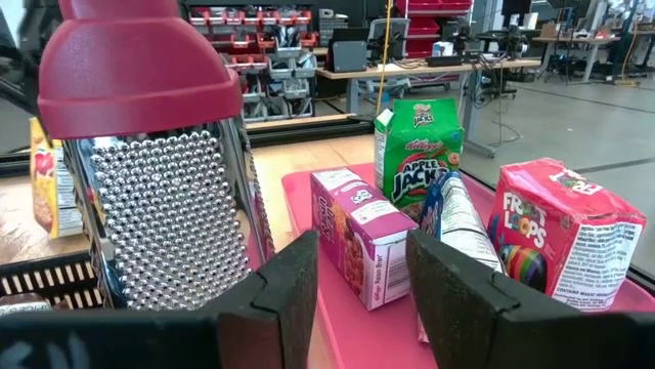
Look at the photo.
the surface at column 450, row 345 z-depth:
7.5 cm
farther from lens, the surface at column 272, row 292 or the surface at column 500, row 230:
The surface at column 500, row 230
dist the surface at column 272, row 292 to the surface at column 450, row 345:
4.4 cm
which farther the surface at column 647, row 130 or the surface at column 514, row 48:
The surface at column 647, row 130
distance camera to the surface at column 433, row 112:
31.3 cm
